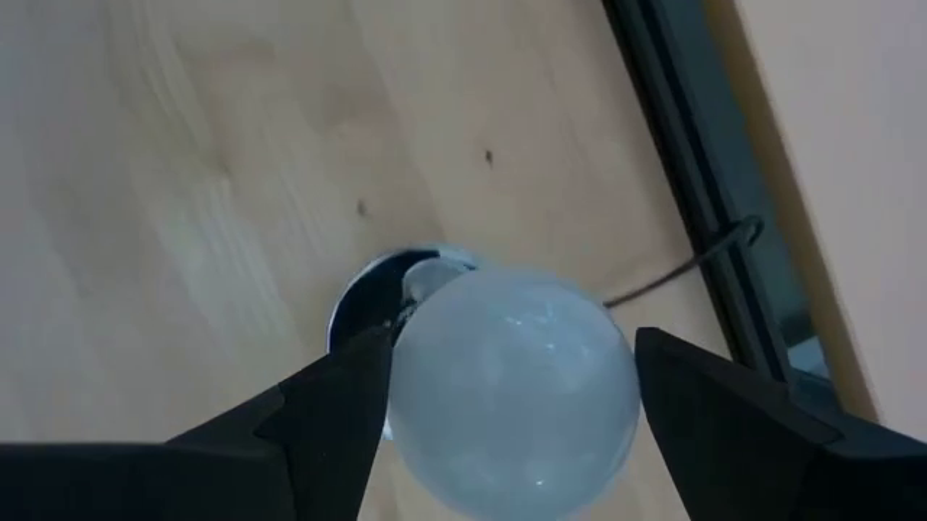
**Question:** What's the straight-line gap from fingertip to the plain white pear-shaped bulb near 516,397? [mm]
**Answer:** 15

